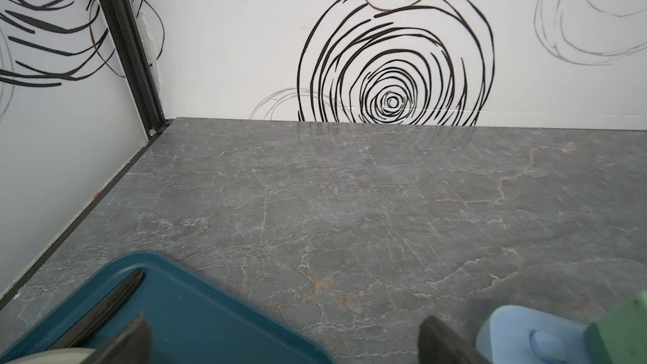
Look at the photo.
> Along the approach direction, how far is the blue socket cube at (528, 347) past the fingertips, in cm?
4.3
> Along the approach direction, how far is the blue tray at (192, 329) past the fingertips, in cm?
7.3
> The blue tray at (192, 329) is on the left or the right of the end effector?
left
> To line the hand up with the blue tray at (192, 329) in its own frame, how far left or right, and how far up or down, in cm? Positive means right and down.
[-7.1, +10.8]
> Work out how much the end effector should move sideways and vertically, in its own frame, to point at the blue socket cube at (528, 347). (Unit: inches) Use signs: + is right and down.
[+5.9, +3.2]
